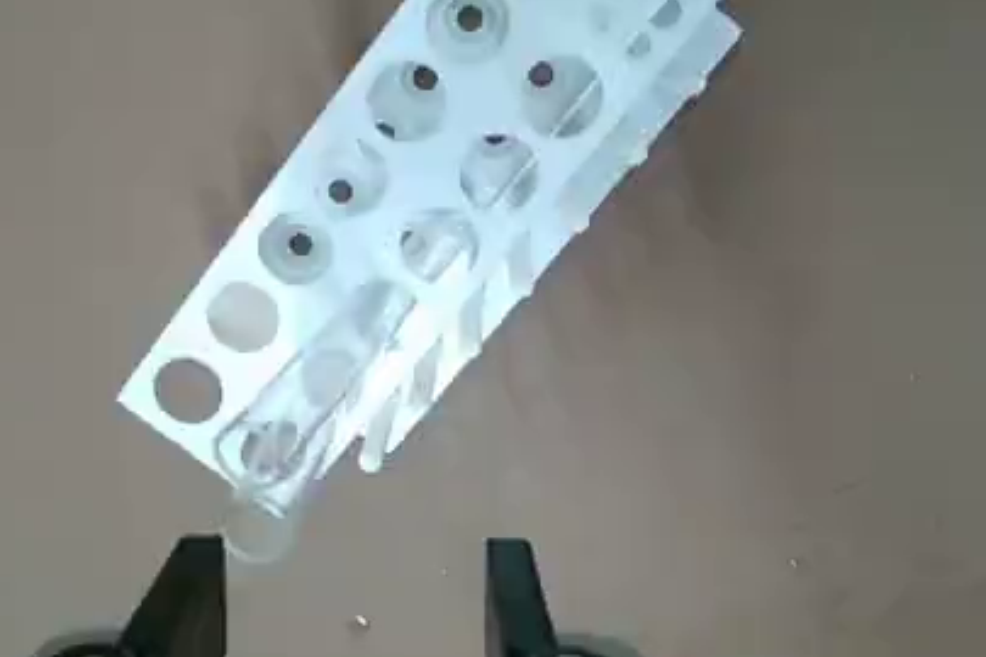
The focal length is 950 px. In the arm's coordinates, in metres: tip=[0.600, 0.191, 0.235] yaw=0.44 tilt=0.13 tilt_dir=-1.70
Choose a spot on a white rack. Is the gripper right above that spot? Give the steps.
White rack: at (432, 142)
Going straight down, the gripper lands at: (422, 333)
Offset right in the picture ≈ 0.004 m
Offset up in the picture ≈ 0.059 m
Picture right, in the arm's axes = (cos(yaw), sin(yaw)) = (cos(0.44), sin(0.44)) = (0.905, 0.426)
Picture up, in the arm's axes = (-sin(yaw), cos(yaw)) = (-0.426, 0.905)
Move = offset right · picture right + offset up · picture up = 0.004 · (0.905, 0.426) + 0.059 · (-0.426, 0.905) = (-0.022, 0.055) m
Target = tip + move = (0.600, 0.191) + (-0.022, 0.055) = (0.578, 0.246) m
Length of the move = √((-0.022)² + 0.055²) = 0.059 m
Lined up (within 0.02 m)? 0.059 ≥ 0.02, so no
